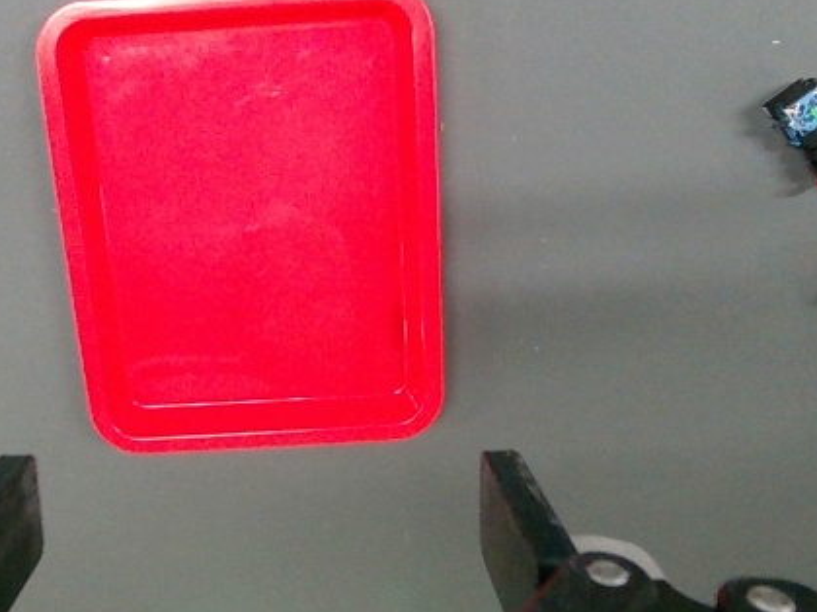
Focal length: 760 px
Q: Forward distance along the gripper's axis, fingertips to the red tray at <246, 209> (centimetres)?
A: I'd say 39.7 centimetres.
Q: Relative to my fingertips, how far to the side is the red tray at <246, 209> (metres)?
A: Estimate: 0.037 metres to the left.
